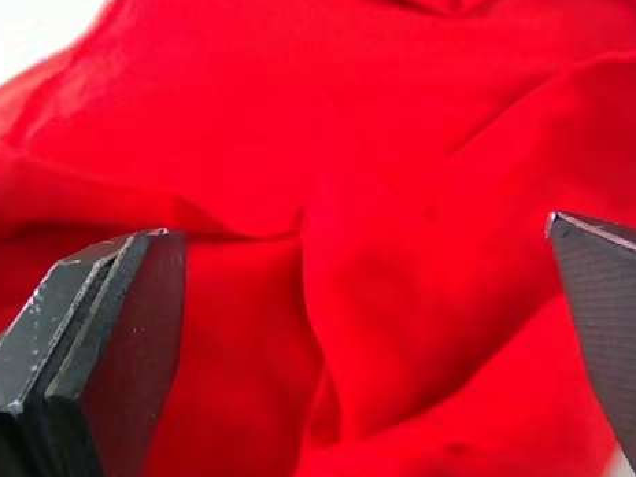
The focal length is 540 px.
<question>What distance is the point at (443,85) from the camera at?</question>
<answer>Approx. 0.186 m.</answer>
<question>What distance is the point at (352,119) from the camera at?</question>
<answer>Approx. 0.177 m.</answer>
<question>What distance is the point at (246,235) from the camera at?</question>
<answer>Approx. 0.145 m.</answer>
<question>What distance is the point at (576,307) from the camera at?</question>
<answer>Approx. 0.093 m.</answer>
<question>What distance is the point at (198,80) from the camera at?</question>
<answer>Approx. 0.169 m.</answer>
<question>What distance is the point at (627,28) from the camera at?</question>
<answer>Approx. 0.213 m.</answer>
